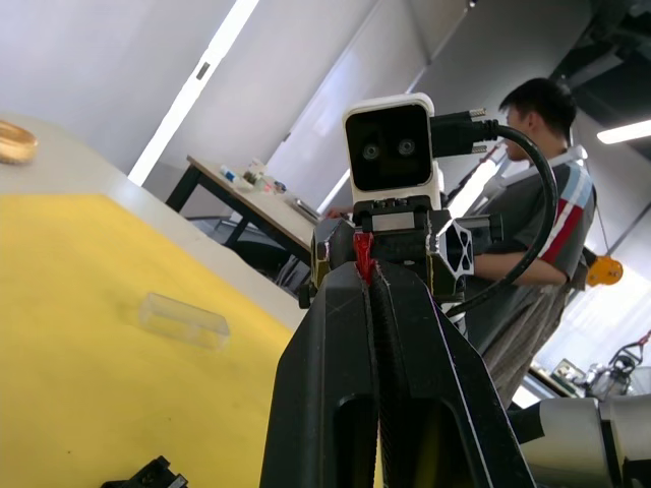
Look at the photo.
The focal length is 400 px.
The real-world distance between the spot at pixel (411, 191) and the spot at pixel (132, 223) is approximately 507 mm.
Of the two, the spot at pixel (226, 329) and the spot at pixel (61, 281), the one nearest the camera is the spot at pixel (61, 281).
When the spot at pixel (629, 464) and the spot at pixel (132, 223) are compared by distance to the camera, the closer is the spot at pixel (629, 464).
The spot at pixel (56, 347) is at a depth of 298 mm.
